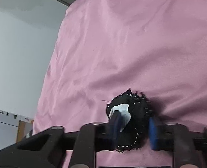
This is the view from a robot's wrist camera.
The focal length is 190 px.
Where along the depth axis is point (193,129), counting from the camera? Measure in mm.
108 mm

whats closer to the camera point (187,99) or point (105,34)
Point (187,99)

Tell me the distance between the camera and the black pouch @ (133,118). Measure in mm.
135 mm

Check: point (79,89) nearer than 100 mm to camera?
No

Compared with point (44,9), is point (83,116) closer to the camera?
Yes

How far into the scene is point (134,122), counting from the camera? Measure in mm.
135 mm

